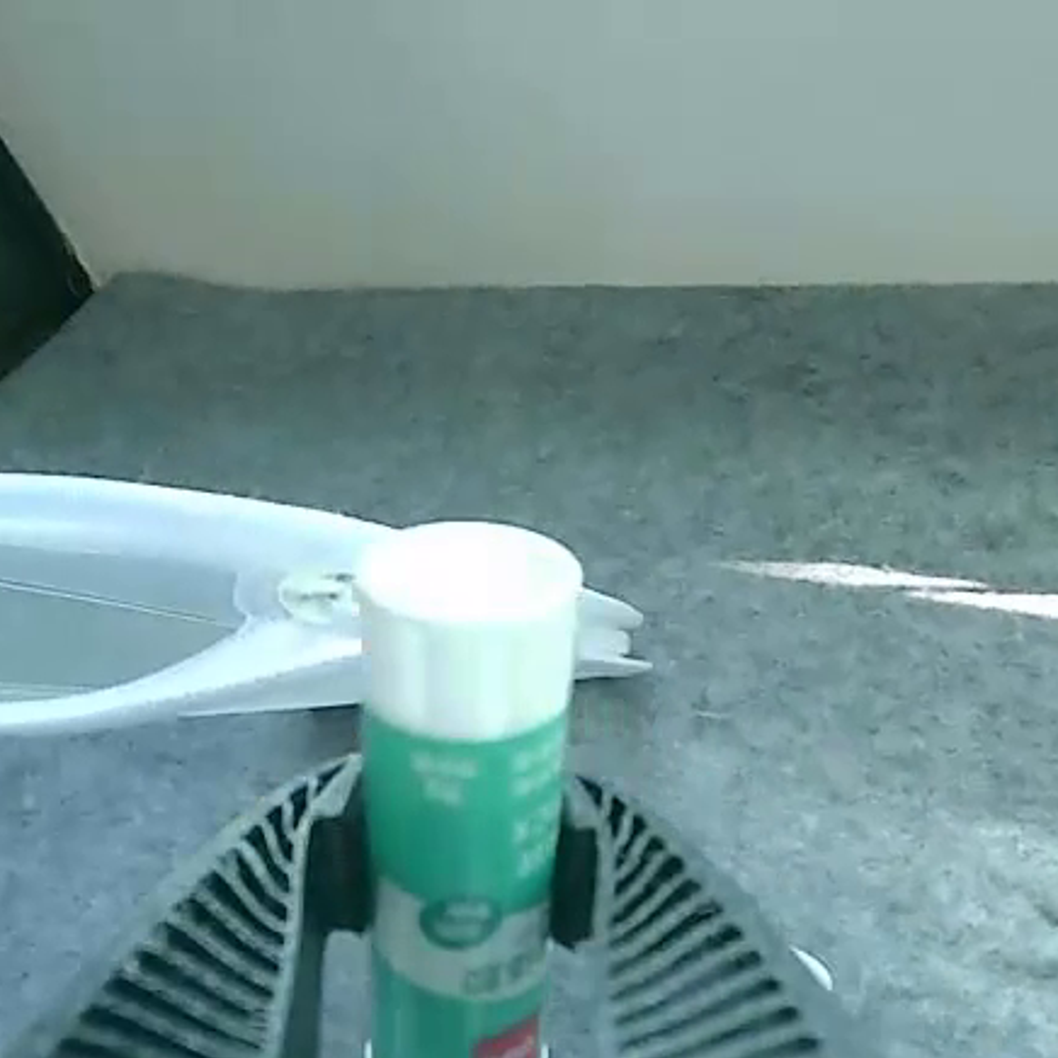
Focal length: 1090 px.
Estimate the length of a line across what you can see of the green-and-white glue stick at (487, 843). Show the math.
Actual size: about 2.0 cm
Endpoints: (370, 843), (554, 843)
Size in the image = 554 - 370 = 184 px
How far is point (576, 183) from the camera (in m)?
0.48
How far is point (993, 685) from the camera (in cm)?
29.6
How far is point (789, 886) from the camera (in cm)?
27.4
